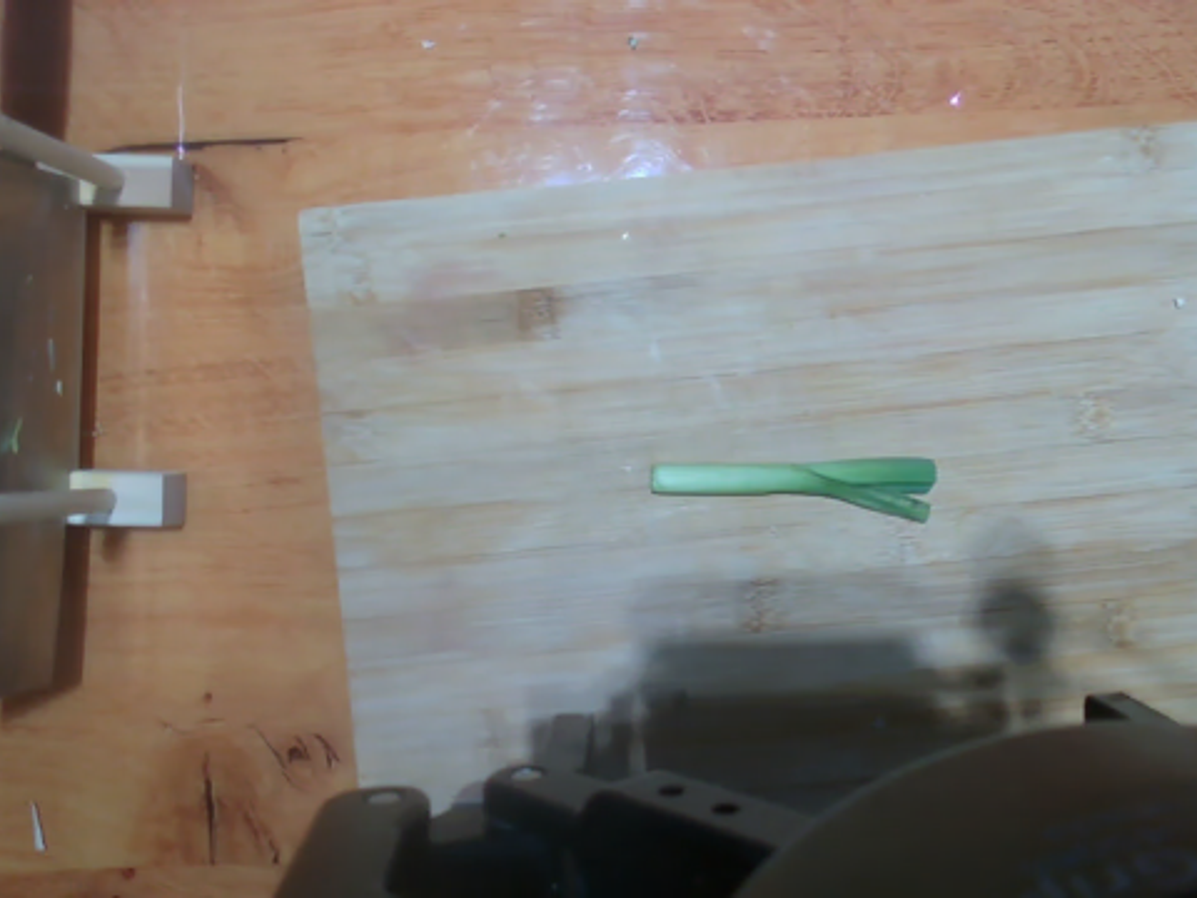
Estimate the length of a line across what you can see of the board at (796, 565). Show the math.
True size ≈ 22.7 cm
Opposite edges: (757, 167), (819, 790)
Size in pixels = √((819 - 757)² + (790 - 167)²) = 626 px
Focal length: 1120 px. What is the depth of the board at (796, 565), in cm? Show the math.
Depth = focal length · true size / size in pixels = 1120 · 22.7 / 626 = 40.6 cm
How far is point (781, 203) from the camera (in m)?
0.41
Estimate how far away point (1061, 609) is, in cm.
40.9
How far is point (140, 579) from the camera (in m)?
0.43
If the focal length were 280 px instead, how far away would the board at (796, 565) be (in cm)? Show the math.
Depth = focal length · true size / size in pixels = 280 · 22.7 / 626 = 10.2 cm
